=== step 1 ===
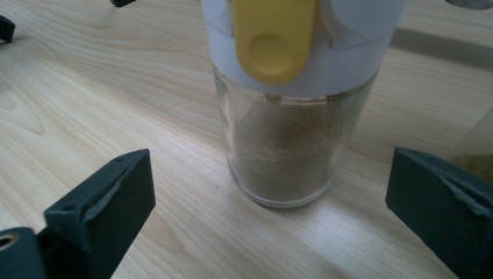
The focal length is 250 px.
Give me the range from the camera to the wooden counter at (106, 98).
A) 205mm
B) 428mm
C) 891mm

A) 205mm

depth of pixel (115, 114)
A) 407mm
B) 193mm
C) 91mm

B) 193mm

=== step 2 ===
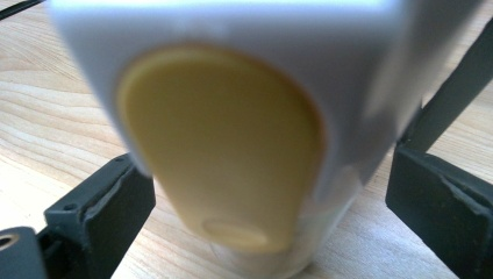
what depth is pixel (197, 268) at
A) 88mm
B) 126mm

B) 126mm

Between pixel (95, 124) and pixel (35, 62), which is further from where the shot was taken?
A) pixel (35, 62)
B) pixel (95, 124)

A) pixel (35, 62)

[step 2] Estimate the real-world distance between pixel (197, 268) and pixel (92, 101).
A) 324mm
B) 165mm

B) 165mm

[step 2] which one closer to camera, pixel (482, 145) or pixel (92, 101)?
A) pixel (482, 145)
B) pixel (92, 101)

A) pixel (482, 145)

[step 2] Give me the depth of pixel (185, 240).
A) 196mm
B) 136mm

B) 136mm

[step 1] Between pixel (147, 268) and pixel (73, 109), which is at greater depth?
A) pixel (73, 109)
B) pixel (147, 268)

A) pixel (73, 109)

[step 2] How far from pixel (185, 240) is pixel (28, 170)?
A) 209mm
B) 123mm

B) 123mm

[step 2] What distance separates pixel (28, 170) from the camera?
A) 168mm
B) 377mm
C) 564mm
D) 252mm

A) 168mm

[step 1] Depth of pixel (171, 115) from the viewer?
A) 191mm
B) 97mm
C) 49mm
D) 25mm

A) 191mm

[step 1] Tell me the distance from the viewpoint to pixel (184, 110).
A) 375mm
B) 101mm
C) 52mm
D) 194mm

D) 194mm

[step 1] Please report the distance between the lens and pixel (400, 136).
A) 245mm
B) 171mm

B) 171mm

